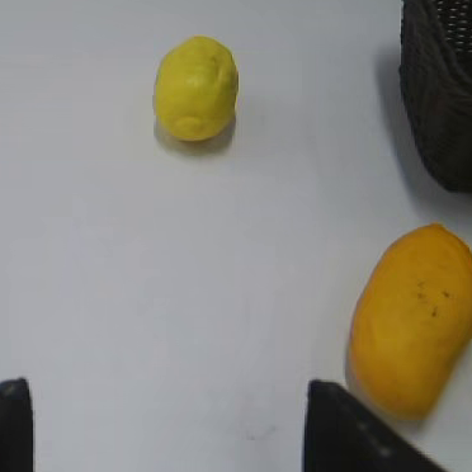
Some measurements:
Operator: In the end effector frame, what up/down move lines me up with the lemon at (197, 78)?
Robot: 4.4 cm up
Operator: how much further forward from fingertips to the lemon at (197, 78)
Robot: 28.8 cm
Operator: Is the lemon at (197, 78) leftward or rightward of the gripper?
Robot: right
